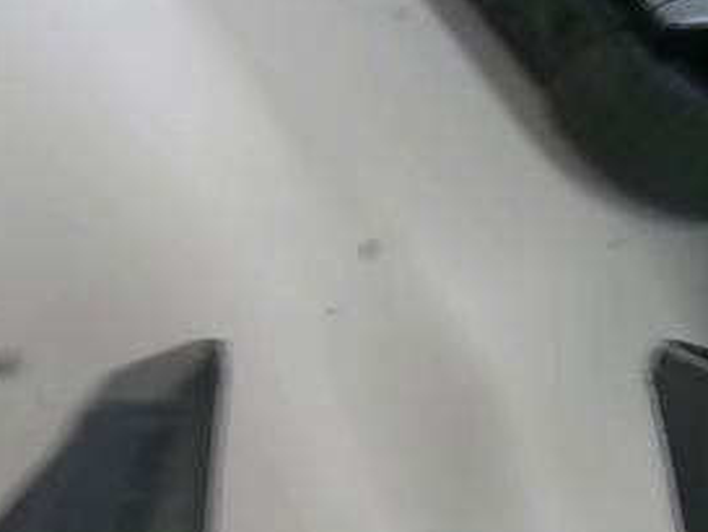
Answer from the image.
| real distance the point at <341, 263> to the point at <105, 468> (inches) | 2.8 |
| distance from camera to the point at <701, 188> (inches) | 5.8 |
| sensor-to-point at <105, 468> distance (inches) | 2.9 |
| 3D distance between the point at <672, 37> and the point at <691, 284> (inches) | 1.4 |
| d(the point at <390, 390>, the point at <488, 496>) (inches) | 0.7 |
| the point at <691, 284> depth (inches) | 6.1 |
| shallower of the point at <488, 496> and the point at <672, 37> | point at <488, 496> |
